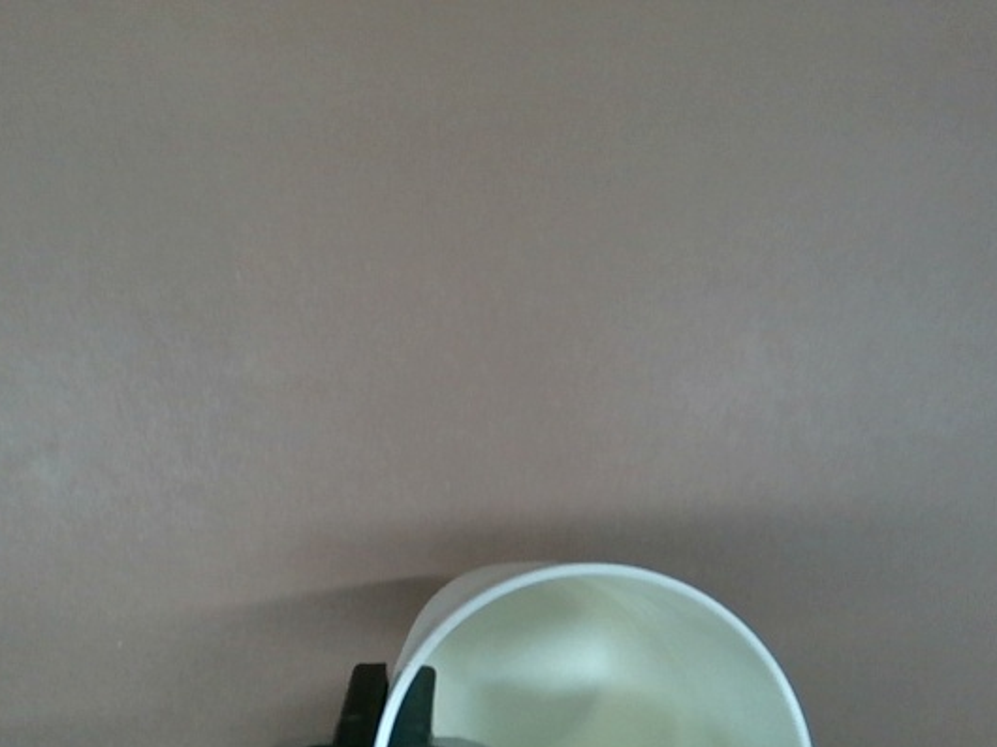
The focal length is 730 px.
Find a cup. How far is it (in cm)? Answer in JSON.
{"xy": [604, 668], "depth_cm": 19.4}
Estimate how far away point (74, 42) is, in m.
0.221
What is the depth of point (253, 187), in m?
0.224
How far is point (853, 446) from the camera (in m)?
0.238
